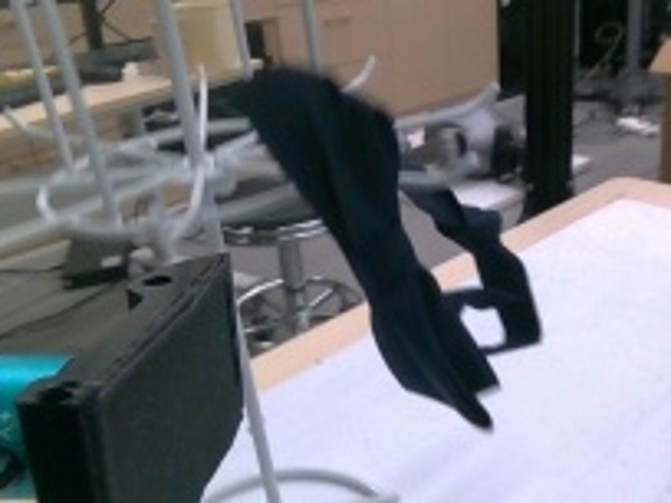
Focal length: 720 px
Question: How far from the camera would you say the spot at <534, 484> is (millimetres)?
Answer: 366 mm.

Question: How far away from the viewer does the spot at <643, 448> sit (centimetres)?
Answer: 37.8 cm.

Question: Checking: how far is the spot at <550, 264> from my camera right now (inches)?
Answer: 23.5 in.

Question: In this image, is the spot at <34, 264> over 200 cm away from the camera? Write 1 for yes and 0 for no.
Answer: 1

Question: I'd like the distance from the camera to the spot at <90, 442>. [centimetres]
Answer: 6.7 cm.

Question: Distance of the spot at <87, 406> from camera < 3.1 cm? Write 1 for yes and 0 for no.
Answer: 0

